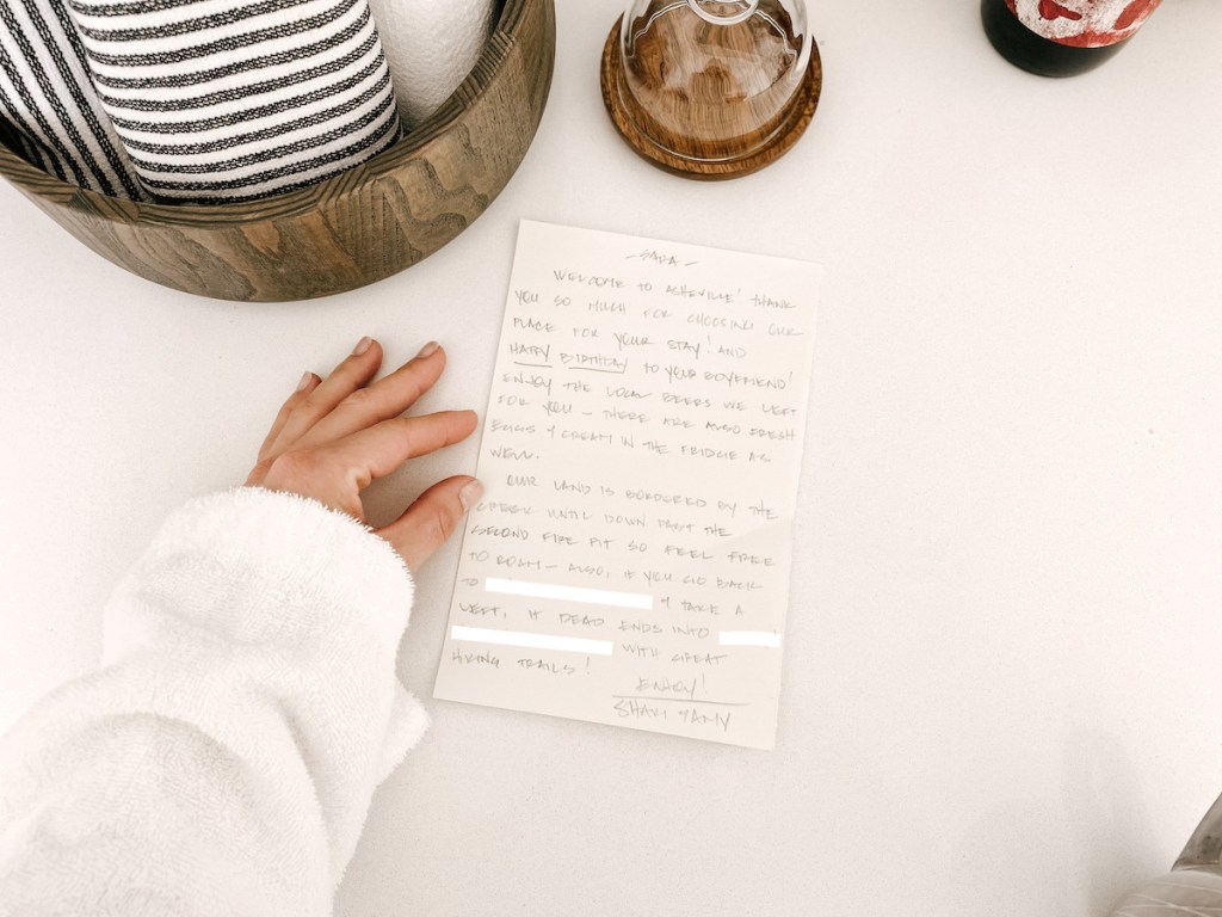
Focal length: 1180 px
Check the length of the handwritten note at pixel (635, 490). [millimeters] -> Approximately 207 mm
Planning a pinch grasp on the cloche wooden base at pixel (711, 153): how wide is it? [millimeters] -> Approximately 88 mm
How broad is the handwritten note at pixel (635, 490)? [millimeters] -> Approximately 135 mm
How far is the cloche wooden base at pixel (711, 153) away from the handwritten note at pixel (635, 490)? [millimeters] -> Approximately 158 mm
